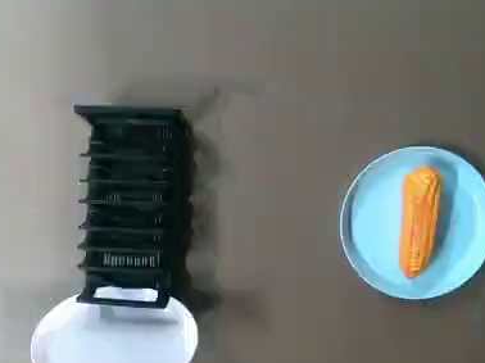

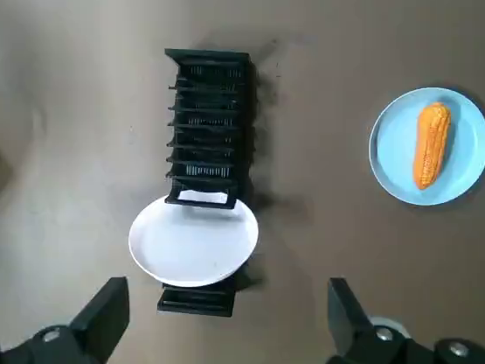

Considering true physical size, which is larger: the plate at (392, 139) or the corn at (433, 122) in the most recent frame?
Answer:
The plate.
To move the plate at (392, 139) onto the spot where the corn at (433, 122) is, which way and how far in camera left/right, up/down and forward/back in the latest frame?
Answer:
Right 4.1 cm, then up 2.3 cm, then back 4.8 cm.
